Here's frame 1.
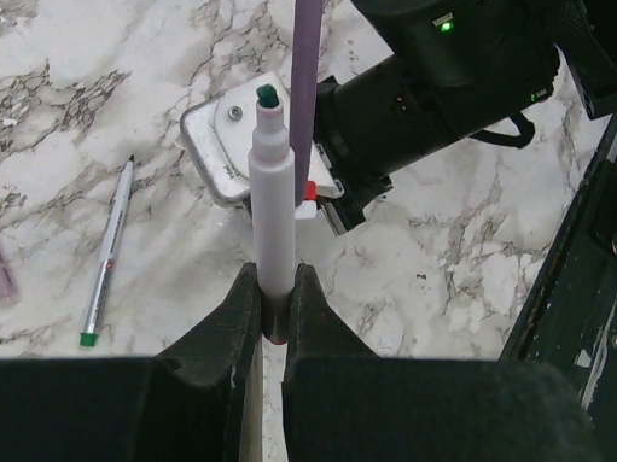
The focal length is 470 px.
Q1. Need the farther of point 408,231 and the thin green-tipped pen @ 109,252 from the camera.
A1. point 408,231

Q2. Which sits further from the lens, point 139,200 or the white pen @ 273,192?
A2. point 139,200

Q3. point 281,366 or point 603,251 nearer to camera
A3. point 281,366

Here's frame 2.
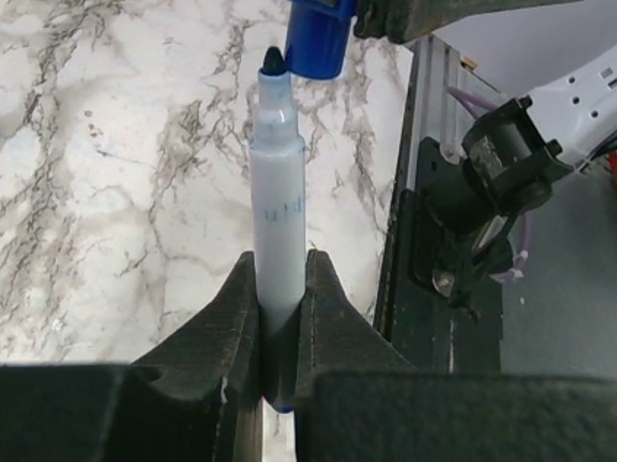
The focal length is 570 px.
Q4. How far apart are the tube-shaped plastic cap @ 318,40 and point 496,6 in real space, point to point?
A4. 38 millimeters

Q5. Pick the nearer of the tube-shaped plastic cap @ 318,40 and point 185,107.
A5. the tube-shaped plastic cap @ 318,40

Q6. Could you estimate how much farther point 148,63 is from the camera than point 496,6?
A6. 383 millimeters

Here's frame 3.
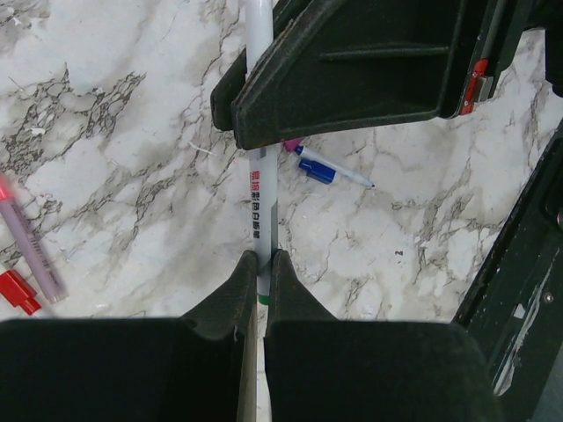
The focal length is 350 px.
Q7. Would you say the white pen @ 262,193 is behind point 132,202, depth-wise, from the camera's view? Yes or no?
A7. no

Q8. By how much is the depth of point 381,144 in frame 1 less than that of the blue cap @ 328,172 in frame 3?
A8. 75 millimeters

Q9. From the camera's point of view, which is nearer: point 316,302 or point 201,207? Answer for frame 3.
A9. point 316,302

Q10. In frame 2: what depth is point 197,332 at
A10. 93 millimeters

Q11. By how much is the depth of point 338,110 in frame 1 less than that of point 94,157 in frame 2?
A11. 163 millimeters

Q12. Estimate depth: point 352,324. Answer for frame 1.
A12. 361 millimeters

